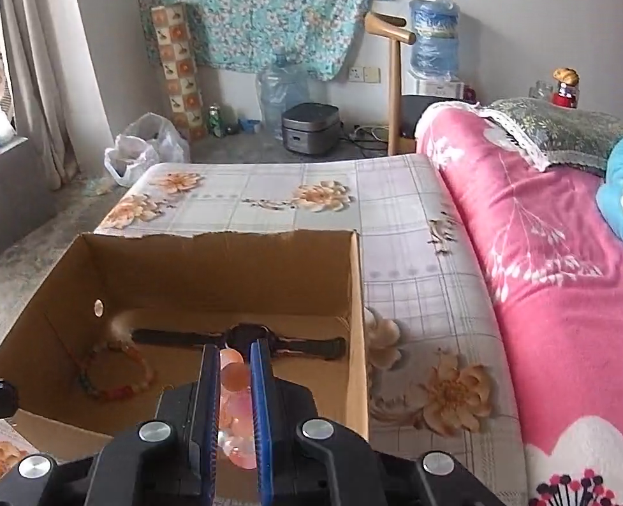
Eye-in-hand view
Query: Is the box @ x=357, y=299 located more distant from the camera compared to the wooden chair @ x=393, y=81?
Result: Nope.
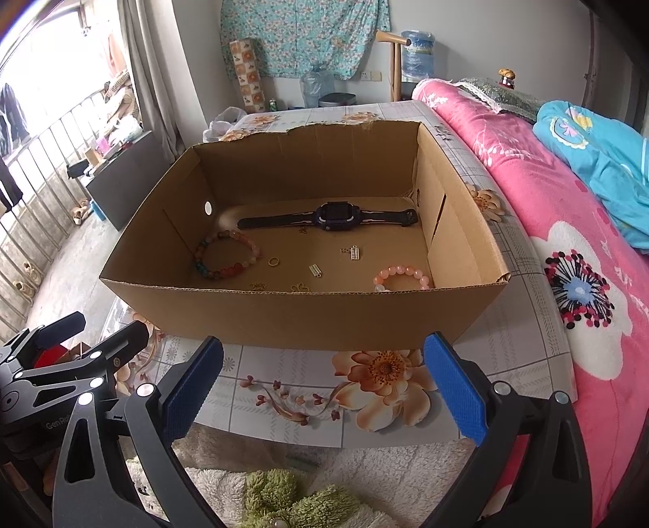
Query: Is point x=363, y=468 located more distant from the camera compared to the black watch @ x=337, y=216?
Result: Nope.
